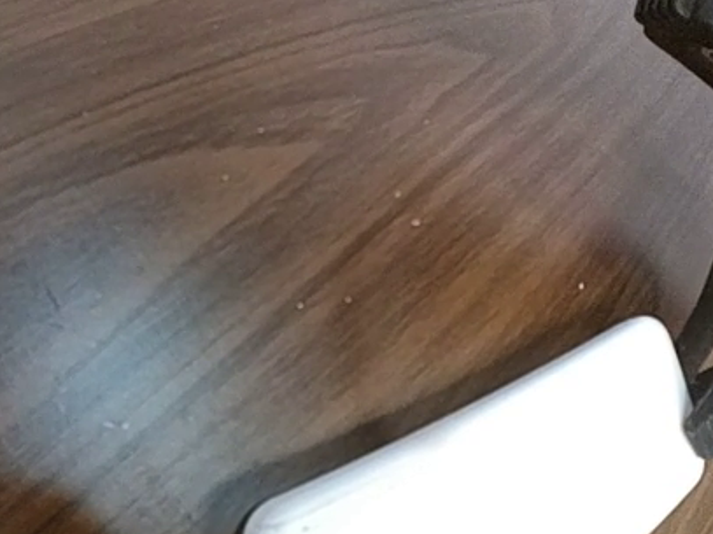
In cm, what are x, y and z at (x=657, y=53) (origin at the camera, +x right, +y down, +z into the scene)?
(15.7, -11.3, 26.9)

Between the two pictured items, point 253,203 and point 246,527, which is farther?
point 253,203

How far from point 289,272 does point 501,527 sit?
0.231 feet

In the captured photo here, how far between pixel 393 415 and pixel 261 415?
30 mm

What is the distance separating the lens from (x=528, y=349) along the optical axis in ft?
0.50

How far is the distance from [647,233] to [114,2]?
18.9cm

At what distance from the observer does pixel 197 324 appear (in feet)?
0.37

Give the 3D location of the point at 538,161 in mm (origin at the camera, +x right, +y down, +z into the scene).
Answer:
(58, -34, 182)

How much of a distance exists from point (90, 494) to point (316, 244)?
0.235ft

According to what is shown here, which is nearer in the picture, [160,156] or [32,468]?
[32,468]

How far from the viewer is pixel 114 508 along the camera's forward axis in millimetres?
94

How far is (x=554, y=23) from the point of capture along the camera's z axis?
22.2 cm

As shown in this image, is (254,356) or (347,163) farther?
(347,163)

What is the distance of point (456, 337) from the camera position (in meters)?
0.14

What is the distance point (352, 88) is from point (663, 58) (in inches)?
8.17

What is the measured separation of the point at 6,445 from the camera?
88 millimetres

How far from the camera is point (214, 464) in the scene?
0.345 feet

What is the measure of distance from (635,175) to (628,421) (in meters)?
0.11

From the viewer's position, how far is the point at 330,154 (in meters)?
0.14

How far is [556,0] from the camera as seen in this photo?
0.23m

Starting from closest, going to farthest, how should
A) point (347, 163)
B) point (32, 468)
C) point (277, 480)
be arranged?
point (32, 468), point (277, 480), point (347, 163)

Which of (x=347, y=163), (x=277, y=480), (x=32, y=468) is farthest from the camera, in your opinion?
(x=347, y=163)

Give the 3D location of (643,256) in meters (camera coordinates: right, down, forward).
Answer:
(0.102, -0.005, 0.194)
